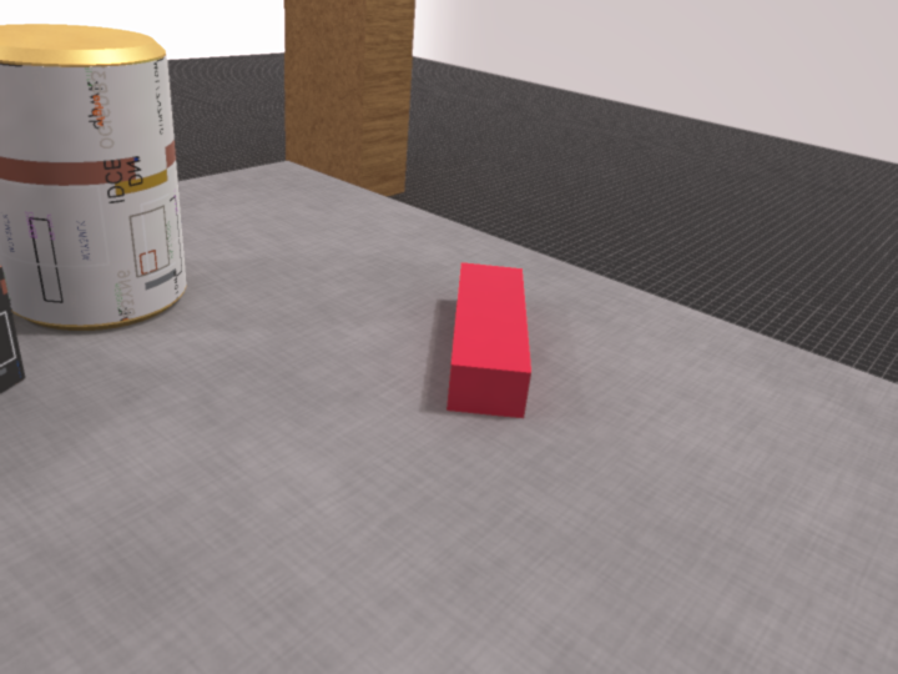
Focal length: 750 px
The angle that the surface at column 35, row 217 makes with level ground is 90°.
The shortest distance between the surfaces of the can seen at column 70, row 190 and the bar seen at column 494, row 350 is 12.3 cm.
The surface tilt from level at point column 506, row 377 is 89°.
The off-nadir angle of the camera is 62°.
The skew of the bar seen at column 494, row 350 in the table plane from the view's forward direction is 0°.
